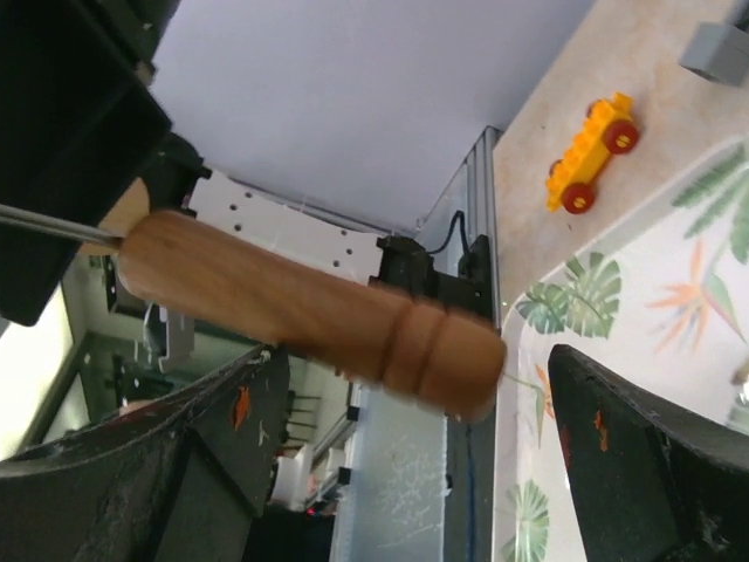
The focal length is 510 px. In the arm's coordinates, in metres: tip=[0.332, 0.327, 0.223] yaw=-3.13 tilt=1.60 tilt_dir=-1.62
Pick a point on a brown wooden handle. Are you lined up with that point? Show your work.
Brown wooden handle: pixel (416, 348)
Going straight down, the gripper lands at: (415, 354)
Offset right in the picture ≈ 0.010 m
Offset up in the picture ≈ -0.006 m
Picture right, in the arm's axes = (cos(yaw), sin(yaw)) = (cos(-3.13), sin(-3.13)) = (-1.000, -0.012)
Picture up, in the arm's axes = (-sin(yaw), cos(yaw)) = (0.012, -1.000)
Move = offset right * picture right + offset up * picture up = 0.010 * (-1.000, -0.012) + (-0.006) * (0.012, -1.000) = (-0.010, 0.006) m
New position = tip + move = (0.332, 0.327) + (-0.010, 0.006) = (0.322, 0.333) m
Length of the move = sqrt((-0.010)^2 + 0.006^2) = 0.012 m
Lined up (within 0.02 m)? 0.012 < 0.02, so yes
